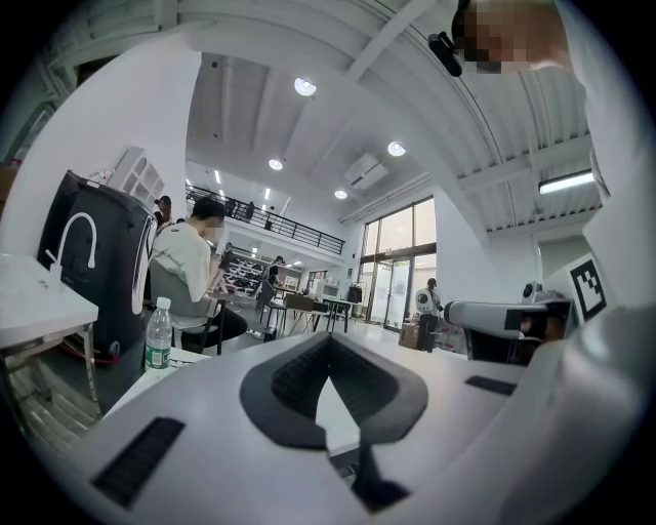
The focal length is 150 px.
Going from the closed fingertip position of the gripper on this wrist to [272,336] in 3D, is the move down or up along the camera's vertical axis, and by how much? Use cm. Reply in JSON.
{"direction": "down", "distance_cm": 19.8}

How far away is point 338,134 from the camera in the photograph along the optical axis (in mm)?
4082

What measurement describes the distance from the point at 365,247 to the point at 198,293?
619.6 cm

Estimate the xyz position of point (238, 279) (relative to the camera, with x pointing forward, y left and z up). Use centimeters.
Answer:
(520.3, 325.3, -74.7)

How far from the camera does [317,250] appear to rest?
21.316ft

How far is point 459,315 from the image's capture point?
12.3cm

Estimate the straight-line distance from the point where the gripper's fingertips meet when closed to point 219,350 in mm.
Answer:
1231

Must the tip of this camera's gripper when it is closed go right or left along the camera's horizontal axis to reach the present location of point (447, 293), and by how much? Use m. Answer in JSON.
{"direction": "right", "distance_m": 2.740}

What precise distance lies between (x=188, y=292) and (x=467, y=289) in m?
4.23

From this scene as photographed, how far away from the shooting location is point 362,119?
339.9cm

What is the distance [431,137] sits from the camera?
1154 millimetres

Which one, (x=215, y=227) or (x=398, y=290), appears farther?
(x=398, y=290)

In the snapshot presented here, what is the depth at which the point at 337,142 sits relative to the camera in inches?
168.18

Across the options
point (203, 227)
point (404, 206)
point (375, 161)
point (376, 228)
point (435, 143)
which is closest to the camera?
point (203, 227)

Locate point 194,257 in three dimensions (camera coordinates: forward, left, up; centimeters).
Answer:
(59.2, 62.0, 0.6)

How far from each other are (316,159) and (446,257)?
523.6 centimetres

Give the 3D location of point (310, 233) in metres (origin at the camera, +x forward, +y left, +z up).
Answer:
(6.646, 0.727, 1.136)

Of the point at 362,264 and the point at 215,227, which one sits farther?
the point at 362,264

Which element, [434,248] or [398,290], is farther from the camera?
[398,290]

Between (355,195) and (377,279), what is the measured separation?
3.61 metres

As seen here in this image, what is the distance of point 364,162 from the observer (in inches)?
177.84

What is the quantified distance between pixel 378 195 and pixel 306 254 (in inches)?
149.09

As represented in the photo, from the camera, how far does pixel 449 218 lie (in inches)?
133.19

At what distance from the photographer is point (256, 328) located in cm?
218.3

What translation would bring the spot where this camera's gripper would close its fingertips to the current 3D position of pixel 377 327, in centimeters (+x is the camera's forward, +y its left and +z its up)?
(445.5, -162.5, -214.3)

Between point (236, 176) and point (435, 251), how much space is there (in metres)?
7.38

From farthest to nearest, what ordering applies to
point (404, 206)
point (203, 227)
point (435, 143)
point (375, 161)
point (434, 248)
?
point (404, 206) → point (375, 161) → point (434, 248) → point (435, 143) → point (203, 227)
